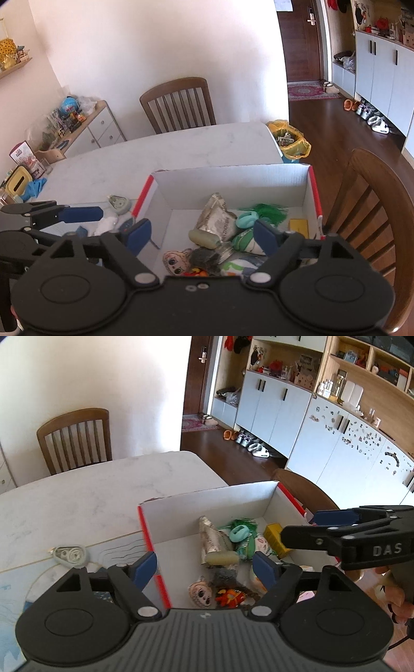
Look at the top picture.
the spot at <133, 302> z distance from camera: 43 millimetres
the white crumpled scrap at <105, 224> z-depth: 403 millimetres
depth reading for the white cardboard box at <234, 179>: 323 millimetres
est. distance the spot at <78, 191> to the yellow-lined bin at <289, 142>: 1235 millimetres
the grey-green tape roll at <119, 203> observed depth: 452 millimetres
